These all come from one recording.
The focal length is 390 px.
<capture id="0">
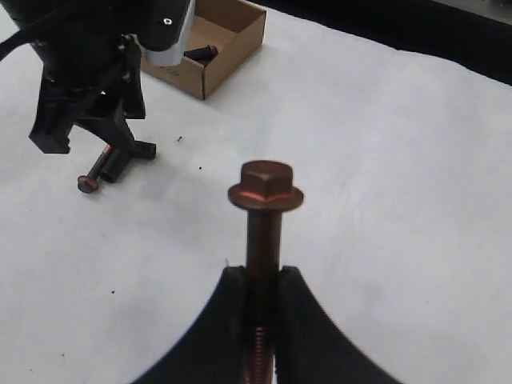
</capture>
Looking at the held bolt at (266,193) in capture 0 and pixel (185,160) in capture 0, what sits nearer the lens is the held bolt at (266,193) in capture 0.
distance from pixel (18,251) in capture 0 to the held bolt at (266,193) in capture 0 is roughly 334 mm
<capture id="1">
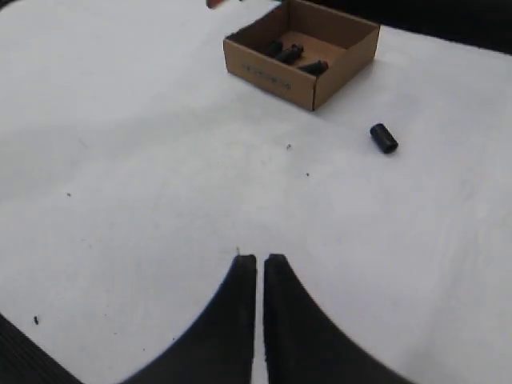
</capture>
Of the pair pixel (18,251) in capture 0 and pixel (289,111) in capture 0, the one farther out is pixel (289,111) in capture 0.
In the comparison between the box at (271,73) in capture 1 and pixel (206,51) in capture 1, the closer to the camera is the box at (271,73) in capture 1.
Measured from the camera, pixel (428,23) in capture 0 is 654 mm away.
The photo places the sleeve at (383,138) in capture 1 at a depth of 430 mm.
